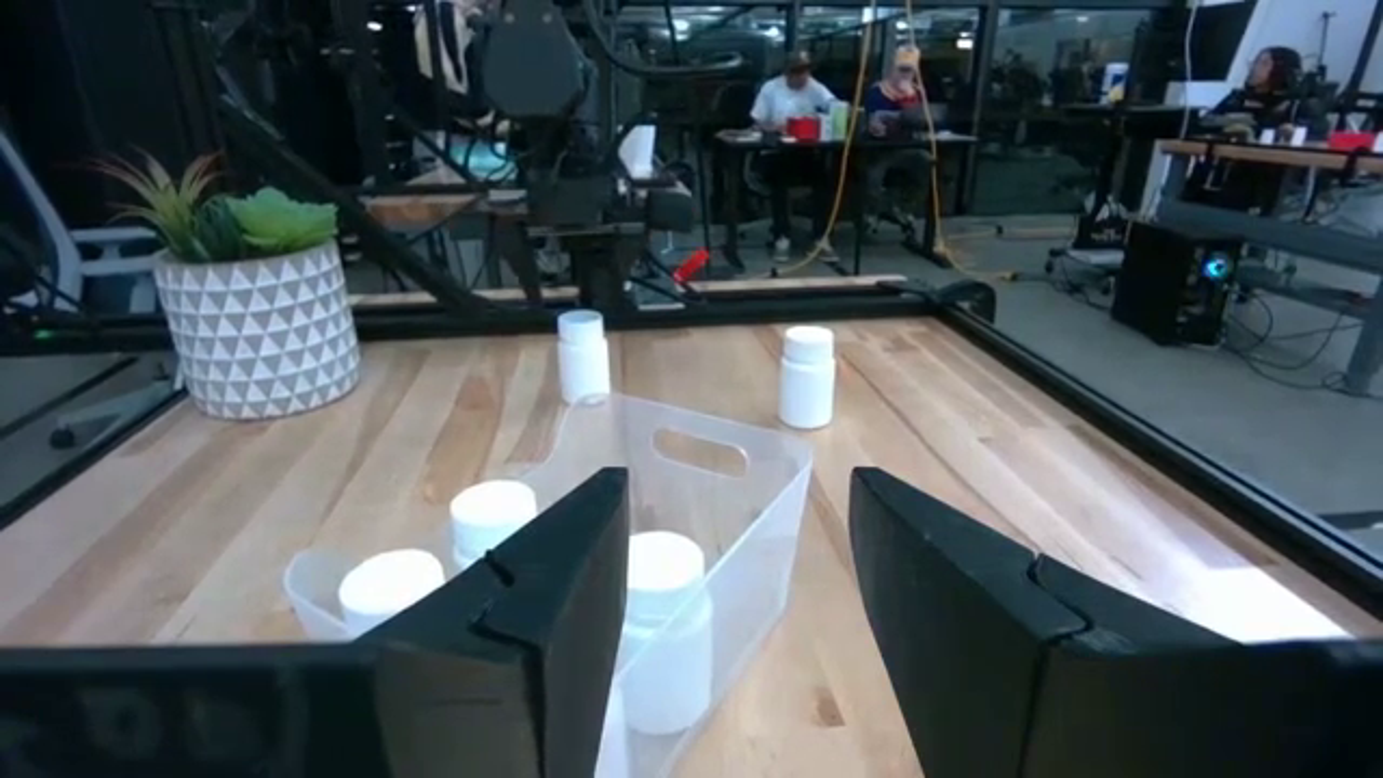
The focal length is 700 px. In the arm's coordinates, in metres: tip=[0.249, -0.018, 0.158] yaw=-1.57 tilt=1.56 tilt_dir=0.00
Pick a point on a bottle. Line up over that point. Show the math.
Bottle: pixel (809, 342)
Spot straight below the gripper: below the image
Offset right in the image ≈ 0.070 m
Offset up in the image ≈ 0.392 m
Image right, in the arm's axes = (cos(yaw), sin(yaw)) = (cos(-1.57), sin(-1.57)) = (0.001, -1.000)
Image up, in the arm's axes = (-sin(yaw), cos(yaw)) = (1.000, 0.001)
Move = offset right × image right + offset up × image up = 0.070 × (0.001, -1.000) + 0.392 × (1.000, 0.001) = (0.392, -0.070) m
Goal = tip + move = (0.249, -0.018) + (0.392, -0.070) = (0.641, -0.088) m
Length of the move = √(0.392² + (-0.070)²) = 0.398 m
Lined up before the move (within 0.02 m)? 0.398 ≥ 0.02, so no
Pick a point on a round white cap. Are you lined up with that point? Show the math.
Round white cap: pixel (498, 506)
Spot straight below the gripper: below the image
Offset right in the image ≈ -0.096 m
Offset up in the image ≈ 0.162 m
Image right, in the arm's axes = (cos(yaw), sin(yaw)) = (cos(-1.57), sin(-1.57)) = (0.001, -1.000)
Image up, in the arm's axes = (-sin(yaw), cos(yaw)) = (1.000, 0.001)
Move = offset right × image right + offset up × image up = -0.096 × (0.001, -1.000) + 0.162 × (1.000, 0.001) = (0.162, 0.096) m
Goal = tip + move = (0.249, -0.018) + (0.162, 0.096) = (0.411, 0.078) m
Length of the move = √(0.162² + 0.096²) = 0.188 m
Lined up (within 0.02 m)? 0.188 ≥ 0.02, so no
